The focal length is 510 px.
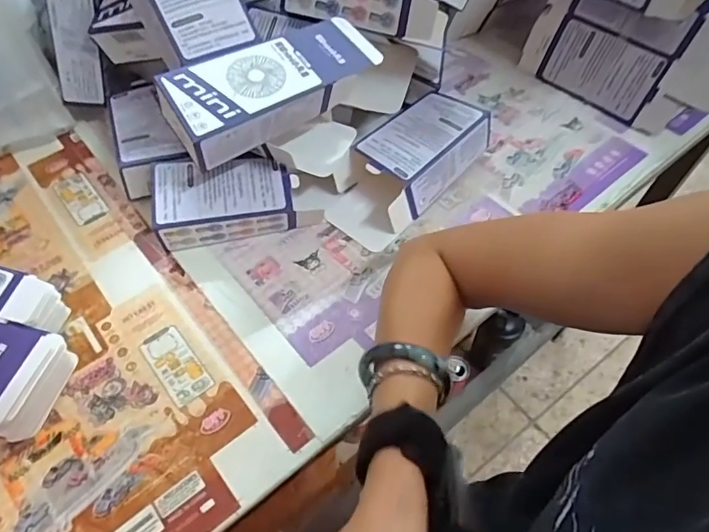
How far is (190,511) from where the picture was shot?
1.171ft

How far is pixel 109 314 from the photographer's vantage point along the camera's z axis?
1.490 feet

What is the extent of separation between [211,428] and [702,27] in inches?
24.29

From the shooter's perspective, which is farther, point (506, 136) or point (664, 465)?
point (506, 136)

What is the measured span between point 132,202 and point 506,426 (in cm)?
91.2

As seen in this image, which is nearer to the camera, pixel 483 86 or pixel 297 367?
pixel 297 367

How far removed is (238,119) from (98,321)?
0.223 metres

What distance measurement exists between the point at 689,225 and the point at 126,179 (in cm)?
47.3

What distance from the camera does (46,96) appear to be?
554 mm

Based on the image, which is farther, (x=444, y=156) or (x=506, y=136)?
(x=506, y=136)

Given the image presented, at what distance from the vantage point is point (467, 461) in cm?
105.0

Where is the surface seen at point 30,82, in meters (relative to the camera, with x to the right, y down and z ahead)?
(-0.351, -0.199, 0.534)

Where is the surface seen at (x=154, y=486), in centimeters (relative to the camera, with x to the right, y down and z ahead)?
(-14.9, 16.4, 36.6)

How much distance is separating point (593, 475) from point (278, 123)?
1.169 ft

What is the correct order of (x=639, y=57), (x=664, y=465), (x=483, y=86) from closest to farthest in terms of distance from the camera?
(x=664, y=465) → (x=639, y=57) → (x=483, y=86)

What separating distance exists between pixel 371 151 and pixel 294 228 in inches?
4.37

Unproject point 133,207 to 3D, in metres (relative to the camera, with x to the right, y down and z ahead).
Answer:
(-0.236, -0.062, 0.528)

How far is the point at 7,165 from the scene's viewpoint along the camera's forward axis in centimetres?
56.2

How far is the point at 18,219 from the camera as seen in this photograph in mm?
517

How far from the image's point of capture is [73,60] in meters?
0.537

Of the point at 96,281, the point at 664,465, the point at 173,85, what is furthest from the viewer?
the point at 96,281

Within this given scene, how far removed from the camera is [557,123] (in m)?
0.610

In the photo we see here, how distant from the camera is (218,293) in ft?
1.536
